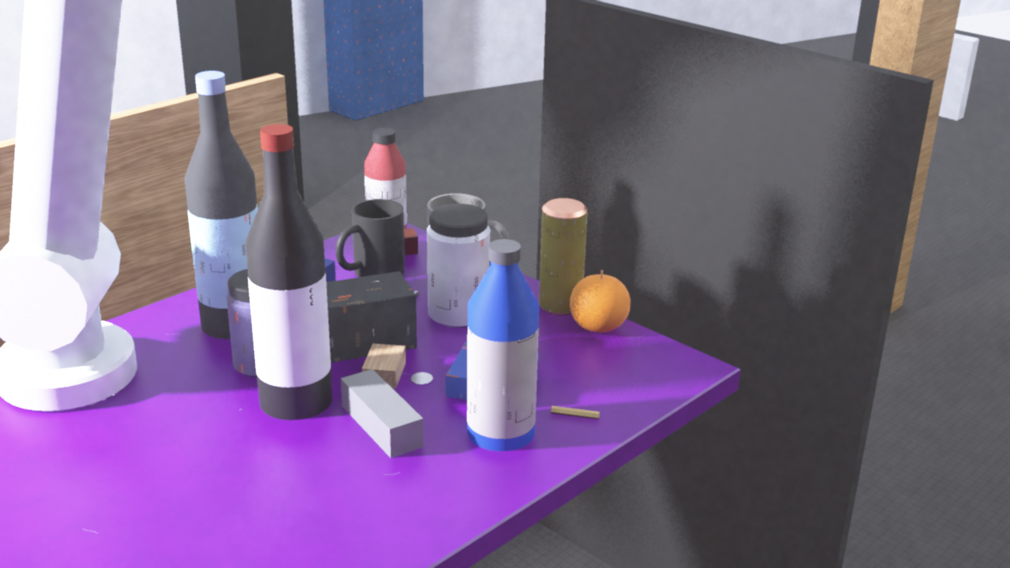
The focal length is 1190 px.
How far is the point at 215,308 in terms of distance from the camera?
4.442 feet

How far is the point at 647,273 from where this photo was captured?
1.83 metres

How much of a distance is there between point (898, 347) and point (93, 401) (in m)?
2.10

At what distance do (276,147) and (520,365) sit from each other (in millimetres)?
309

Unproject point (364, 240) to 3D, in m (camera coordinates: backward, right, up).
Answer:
(-1.484, -0.174, 0.054)

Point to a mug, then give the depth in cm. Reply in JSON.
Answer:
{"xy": [375, 238], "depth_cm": 147.9}

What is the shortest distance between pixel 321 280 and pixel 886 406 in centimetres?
176.5

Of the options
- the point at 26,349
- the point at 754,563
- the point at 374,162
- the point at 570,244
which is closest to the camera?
the point at 26,349

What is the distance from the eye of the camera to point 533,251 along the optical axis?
326.9cm

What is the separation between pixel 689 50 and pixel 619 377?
0.56m

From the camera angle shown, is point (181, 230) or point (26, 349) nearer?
point (26, 349)

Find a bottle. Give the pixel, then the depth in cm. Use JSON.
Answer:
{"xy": [288, 290], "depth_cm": 115.7}

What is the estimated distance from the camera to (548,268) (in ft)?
4.62

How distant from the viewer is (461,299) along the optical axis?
1.38 m

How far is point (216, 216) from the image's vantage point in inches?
51.20

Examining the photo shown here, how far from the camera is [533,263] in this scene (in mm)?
3203

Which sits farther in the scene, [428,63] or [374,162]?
[428,63]

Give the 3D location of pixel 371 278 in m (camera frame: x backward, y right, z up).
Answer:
(-1.361, -0.153, 0.006)

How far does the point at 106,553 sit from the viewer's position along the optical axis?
103.6cm
